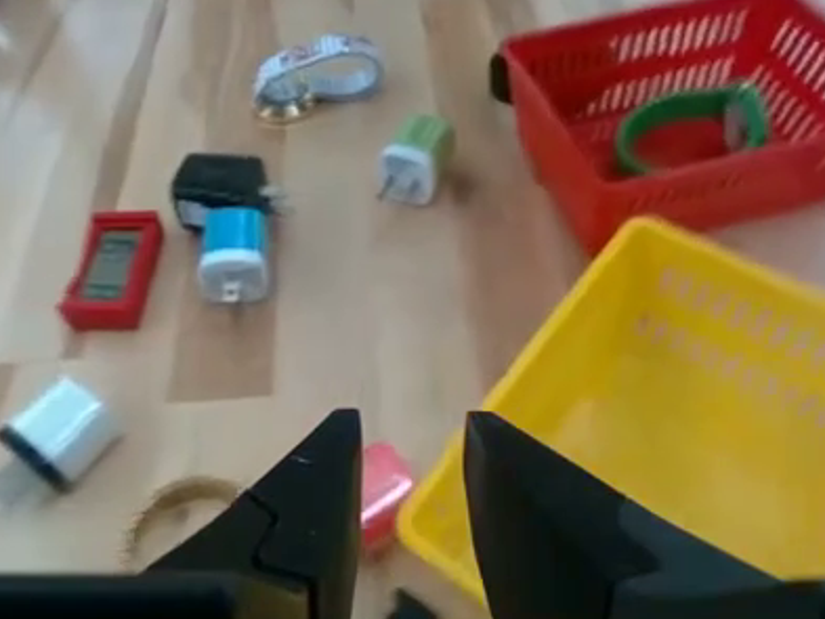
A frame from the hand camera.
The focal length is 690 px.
How much approach distance remains between the fingertips and the small pink block? Report lengths in cm.
=> Roughly 10.2 cm ahead of the tips.
How far above or below the gripper's pointing line is the small pink block in the wrist camera image? Report lengths in cm.
=> 7.6 cm down.
